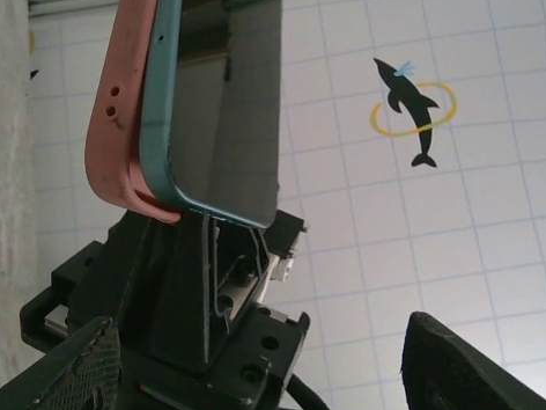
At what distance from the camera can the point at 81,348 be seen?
77 millimetres

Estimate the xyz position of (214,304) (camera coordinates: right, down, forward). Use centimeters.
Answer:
(-1.9, 3.2, 14.7)

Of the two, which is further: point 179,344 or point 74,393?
point 179,344

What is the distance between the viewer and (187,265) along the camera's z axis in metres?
0.140

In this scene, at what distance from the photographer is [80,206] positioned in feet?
2.211

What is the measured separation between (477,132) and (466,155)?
0.041 meters

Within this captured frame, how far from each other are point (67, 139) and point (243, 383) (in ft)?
2.104

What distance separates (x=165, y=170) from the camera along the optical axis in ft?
0.315

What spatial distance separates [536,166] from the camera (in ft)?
2.268

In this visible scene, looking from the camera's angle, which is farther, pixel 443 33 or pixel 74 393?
pixel 443 33

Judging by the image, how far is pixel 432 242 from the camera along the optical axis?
0.676m

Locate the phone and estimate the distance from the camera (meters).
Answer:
(223, 65), 0.121 meters

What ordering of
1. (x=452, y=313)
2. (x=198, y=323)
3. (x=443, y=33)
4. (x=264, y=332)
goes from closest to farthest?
1. (x=198, y=323)
2. (x=264, y=332)
3. (x=452, y=313)
4. (x=443, y=33)

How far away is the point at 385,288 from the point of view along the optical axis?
2.190ft

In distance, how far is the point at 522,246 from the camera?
26.67 inches

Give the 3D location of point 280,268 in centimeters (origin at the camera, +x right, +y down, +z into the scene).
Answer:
(0.4, 3.4, 25.0)

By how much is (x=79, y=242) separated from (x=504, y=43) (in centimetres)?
72.7

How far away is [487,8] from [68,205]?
726 mm
